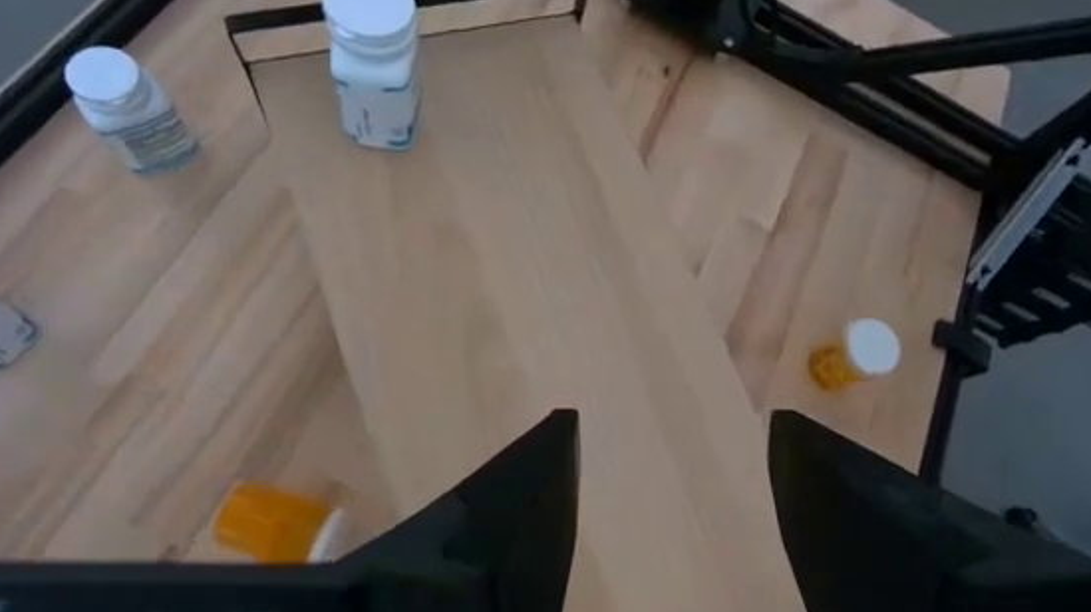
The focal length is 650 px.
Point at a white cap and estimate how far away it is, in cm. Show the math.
Position in the image: (871, 338)
Edges: (872, 318), (872, 374)
Apparent size = 374 - 318 = 56 px
Real size ~ 4.4 cm
Depth = focal length * real size / apparent size = 650 * 4.4 / 56 = 51.1 cm
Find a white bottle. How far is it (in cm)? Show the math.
Position in the image: (122, 100)
Edges: (96, 132), (160, 89)
Apparent size = sqrt((160 - 96)**2 + (132 - 89)**2) = 77 px
Real size ~ 4.8 cm
Depth = focal length * real size / apparent size = 650 * 4.8 / 77 = 40.5 cm
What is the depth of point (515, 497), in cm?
7.2
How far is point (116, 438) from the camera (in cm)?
40.9
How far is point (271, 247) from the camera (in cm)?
46.9
